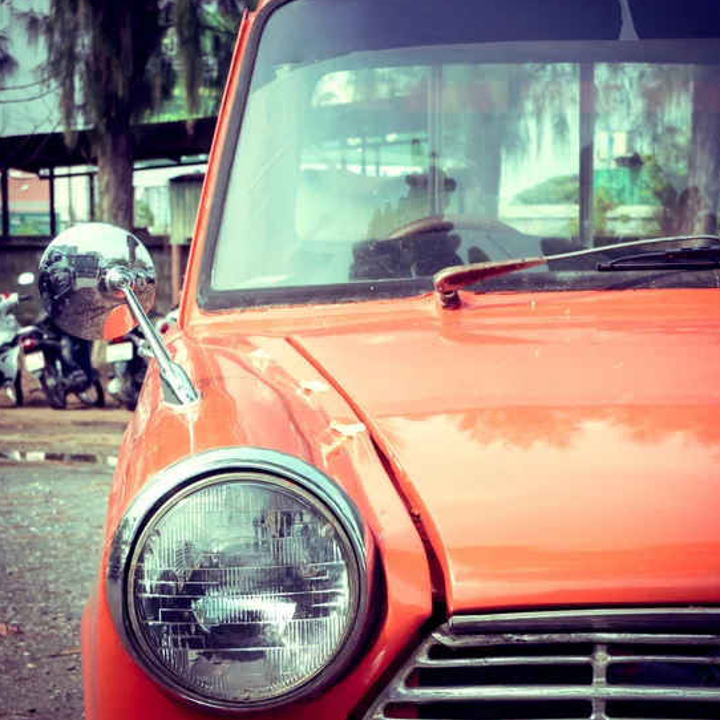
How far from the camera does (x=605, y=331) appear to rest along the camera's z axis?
77.9 inches

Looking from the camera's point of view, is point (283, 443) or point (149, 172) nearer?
point (283, 443)

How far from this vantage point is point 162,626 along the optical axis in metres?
1.43

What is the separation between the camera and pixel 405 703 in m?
1.44

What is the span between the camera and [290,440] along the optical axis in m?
1.61

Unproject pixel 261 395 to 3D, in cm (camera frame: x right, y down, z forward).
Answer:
(-15, 5, 178)

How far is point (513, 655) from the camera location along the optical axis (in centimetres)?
142

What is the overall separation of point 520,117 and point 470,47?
0.59ft

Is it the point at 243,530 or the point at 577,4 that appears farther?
the point at 577,4

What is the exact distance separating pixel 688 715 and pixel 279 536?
0.53m

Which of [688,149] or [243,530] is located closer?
[243,530]

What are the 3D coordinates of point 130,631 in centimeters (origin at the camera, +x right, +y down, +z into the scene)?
(-27, 32, 143)

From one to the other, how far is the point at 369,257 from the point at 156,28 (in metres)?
10.3

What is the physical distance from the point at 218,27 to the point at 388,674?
11.2m

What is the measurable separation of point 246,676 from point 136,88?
1148cm

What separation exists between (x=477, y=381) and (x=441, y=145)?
3.02 ft

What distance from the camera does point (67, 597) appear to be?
15.4 ft

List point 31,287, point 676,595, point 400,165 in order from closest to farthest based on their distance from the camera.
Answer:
point 676,595, point 400,165, point 31,287

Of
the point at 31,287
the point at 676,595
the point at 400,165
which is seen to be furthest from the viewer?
the point at 31,287

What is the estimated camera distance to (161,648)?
56.4 inches

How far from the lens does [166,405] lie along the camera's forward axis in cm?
180

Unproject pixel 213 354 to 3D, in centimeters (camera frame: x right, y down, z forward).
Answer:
(-25, -1, 209)

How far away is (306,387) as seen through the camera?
1831 mm
